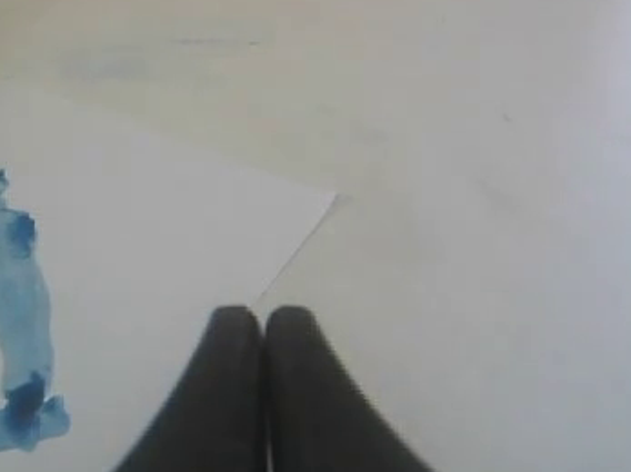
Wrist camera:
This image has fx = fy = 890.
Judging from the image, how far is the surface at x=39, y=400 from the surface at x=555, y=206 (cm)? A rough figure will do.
Just about 22 cm.
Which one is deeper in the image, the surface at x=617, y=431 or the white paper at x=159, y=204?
the white paper at x=159, y=204
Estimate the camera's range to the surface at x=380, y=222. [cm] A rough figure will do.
37 cm, roughly.
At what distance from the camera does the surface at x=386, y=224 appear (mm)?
366 mm.
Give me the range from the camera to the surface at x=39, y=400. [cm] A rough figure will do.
30 cm.
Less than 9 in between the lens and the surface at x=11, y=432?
No
